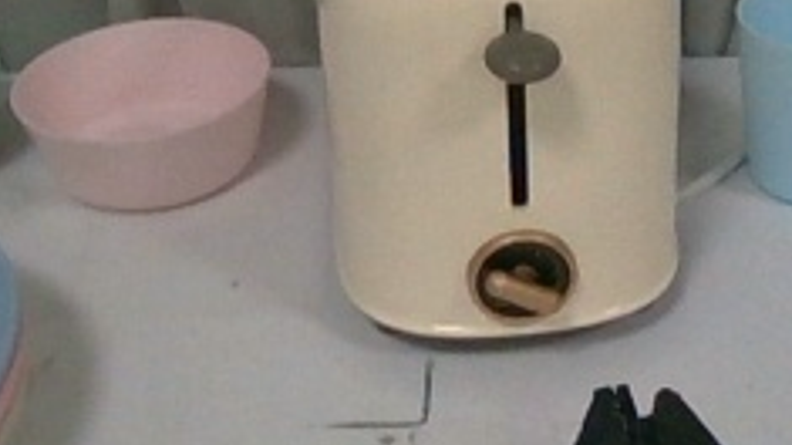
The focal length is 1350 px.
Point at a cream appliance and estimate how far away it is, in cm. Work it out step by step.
Pixel: (497, 32)
Edge pixels: (325, 60), (675, 60)
Apparent size = 675 − 325 = 350 px
Real size ≈ 12.1 cm
Distance from the camera = focal length × real size ÷ apparent size = 1350 × 12.1 ÷ 350 = 46.7 cm
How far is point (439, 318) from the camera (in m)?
0.486
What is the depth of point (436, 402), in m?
0.480
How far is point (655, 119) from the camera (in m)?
0.471
